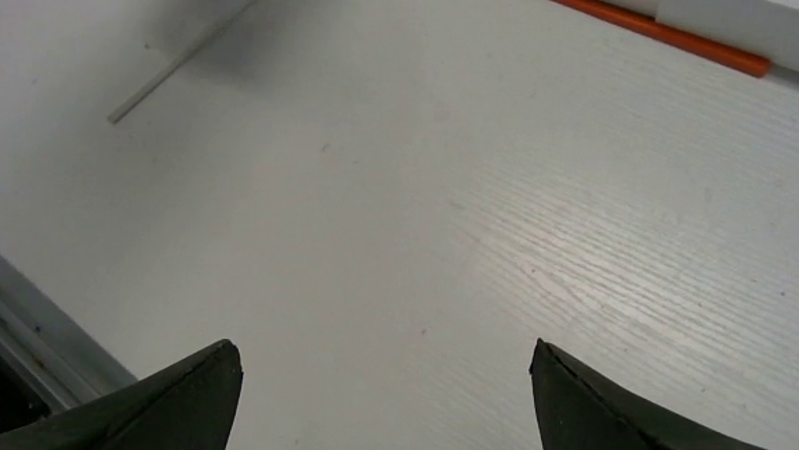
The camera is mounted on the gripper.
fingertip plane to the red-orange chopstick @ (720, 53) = 21.0 cm.
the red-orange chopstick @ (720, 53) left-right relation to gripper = Right.
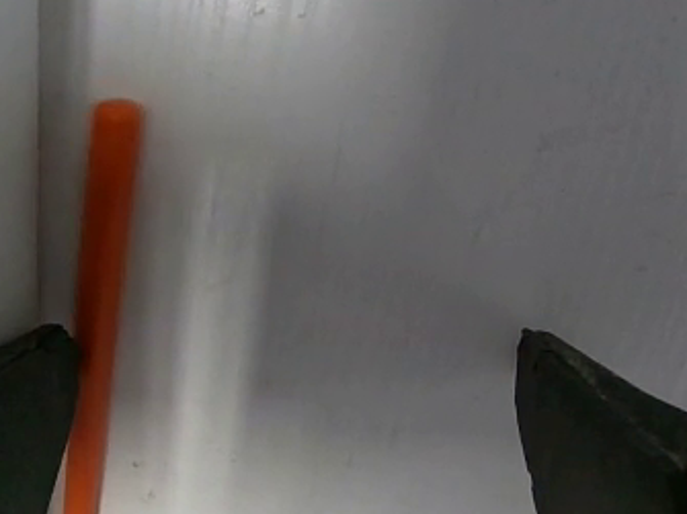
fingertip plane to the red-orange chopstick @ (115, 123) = 1.8 cm.
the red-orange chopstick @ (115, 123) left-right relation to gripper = Left.
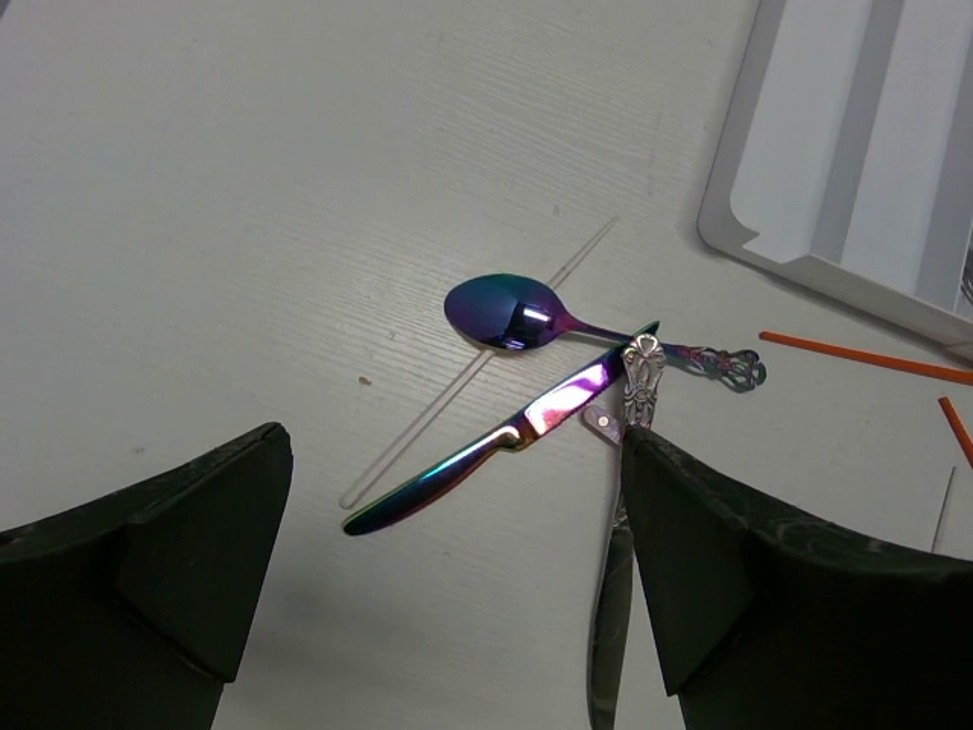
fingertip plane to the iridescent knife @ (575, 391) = 12.9 cm.
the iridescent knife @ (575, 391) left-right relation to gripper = Right.
